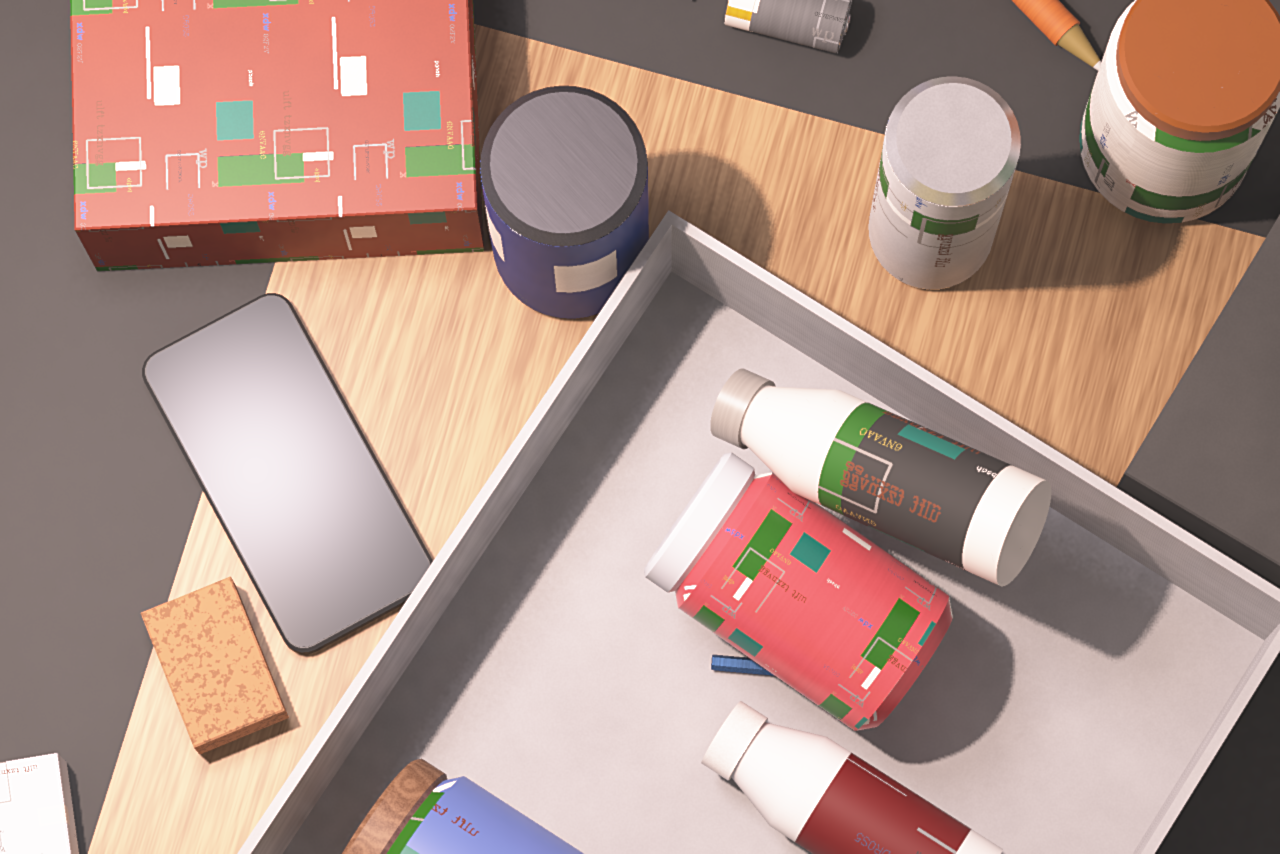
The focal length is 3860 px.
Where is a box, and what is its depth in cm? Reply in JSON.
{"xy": [214, 665], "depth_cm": 157.5}
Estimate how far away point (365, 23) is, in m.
1.59
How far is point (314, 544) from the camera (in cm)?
160.0
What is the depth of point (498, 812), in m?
1.52
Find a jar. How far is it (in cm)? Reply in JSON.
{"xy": [801, 593], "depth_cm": 152.2}
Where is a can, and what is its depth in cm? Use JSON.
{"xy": [565, 198], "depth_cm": 151.4}
